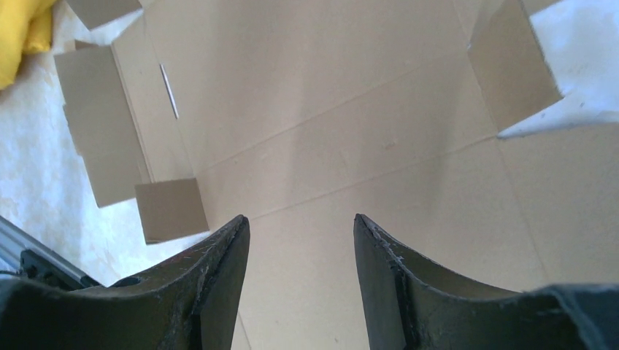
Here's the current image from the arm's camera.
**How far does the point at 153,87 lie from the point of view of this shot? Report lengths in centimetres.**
33.2 centimetres

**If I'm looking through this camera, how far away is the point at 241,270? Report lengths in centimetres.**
13.2 centimetres

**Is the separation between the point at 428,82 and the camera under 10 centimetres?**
no

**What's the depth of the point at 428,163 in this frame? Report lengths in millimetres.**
214 millimetres

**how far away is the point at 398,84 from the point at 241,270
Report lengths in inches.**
6.4 inches

